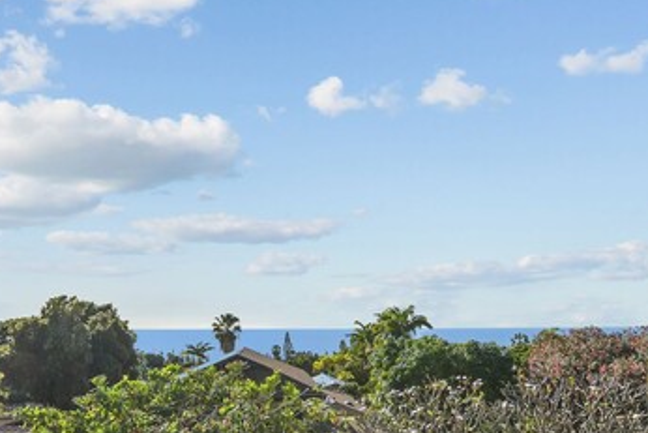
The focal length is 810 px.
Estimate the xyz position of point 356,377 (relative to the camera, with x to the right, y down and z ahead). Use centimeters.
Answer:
(160, 806, 4013)

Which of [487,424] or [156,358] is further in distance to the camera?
[156,358]

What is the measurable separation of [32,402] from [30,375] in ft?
11.3

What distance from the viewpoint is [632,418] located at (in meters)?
8.87

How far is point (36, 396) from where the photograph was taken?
48036 millimetres

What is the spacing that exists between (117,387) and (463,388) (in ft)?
14.5

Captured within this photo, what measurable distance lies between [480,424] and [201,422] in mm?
3484

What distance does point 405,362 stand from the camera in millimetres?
28213

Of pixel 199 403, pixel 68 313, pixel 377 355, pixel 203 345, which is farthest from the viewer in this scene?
pixel 203 345

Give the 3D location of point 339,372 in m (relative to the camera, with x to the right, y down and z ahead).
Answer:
(0.79, 7.99, 41.15)

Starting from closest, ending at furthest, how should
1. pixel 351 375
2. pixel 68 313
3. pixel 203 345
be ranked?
pixel 351 375
pixel 68 313
pixel 203 345

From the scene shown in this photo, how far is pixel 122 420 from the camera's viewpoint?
7817 millimetres

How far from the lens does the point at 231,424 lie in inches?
299

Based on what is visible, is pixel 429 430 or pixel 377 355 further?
pixel 377 355

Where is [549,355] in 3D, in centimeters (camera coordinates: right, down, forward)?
(592, 371, 2194)

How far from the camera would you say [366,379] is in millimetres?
39299

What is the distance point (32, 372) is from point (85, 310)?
4.88 metres

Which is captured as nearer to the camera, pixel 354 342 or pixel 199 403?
pixel 199 403

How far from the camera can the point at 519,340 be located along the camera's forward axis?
3373 cm

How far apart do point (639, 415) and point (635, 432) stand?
201mm

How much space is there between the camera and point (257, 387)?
844 centimetres

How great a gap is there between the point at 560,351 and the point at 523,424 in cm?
1371

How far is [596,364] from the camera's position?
2050 cm
